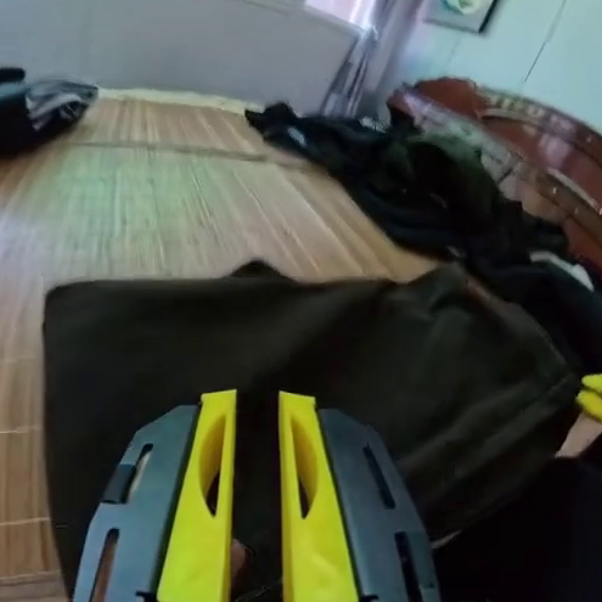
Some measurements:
### What's the distance from my viewpoint to pixel x=22, y=298? Tell me briefly.
Measured from the camera, pixel x=22, y=298 is 11.3 inches away.

### Give the depth of pixel x=6, y=450 relative to the camera. Tell me briefly.
The estimated depth of pixel x=6, y=450 from the camera is 6.7 inches.

### Report the point-to-point distance between pixel x=26, y=600 and pixel x=274, y=241. Tell me briefly.
The direct distance between pixel x=26, y=600 and pixel x=274, y=241 works out to 20.4 inches.

